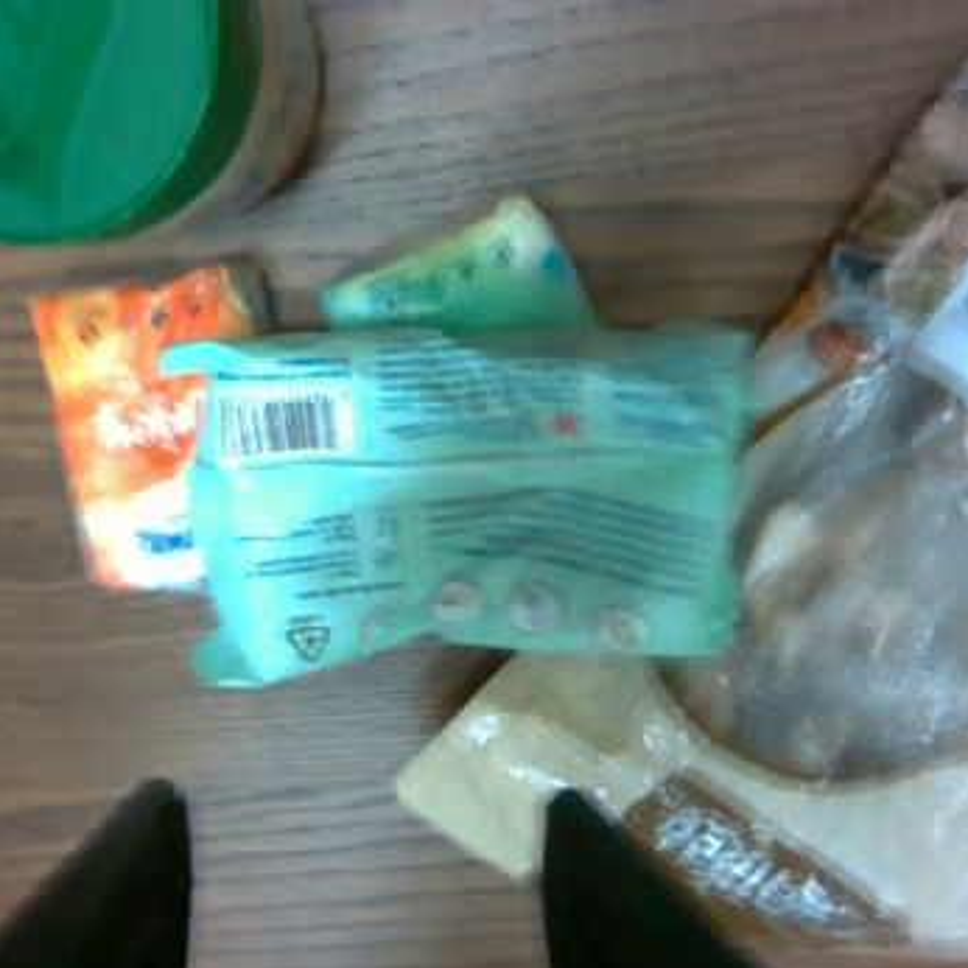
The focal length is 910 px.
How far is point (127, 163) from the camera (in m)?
0.14
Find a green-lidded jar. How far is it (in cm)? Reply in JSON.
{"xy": [65, 121], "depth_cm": 13.8}
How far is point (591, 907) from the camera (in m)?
0.07
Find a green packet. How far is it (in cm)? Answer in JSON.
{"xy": [468, 490], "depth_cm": 17.6}
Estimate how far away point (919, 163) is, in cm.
19.2
